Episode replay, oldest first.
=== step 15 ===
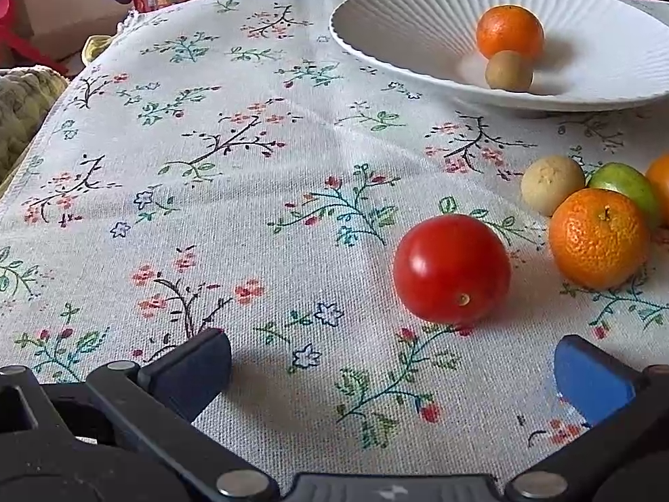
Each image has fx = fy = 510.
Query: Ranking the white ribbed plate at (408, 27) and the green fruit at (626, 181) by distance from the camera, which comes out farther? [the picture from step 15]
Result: The white ribbed plate.
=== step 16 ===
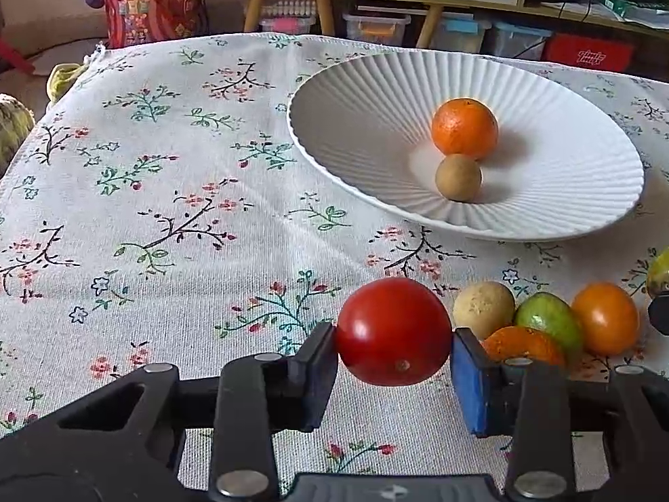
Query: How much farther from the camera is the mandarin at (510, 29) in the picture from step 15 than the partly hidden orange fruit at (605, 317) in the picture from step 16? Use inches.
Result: 2.8 inches.
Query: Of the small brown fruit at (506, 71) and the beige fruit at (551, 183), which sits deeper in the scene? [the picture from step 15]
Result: The small brown fruit.
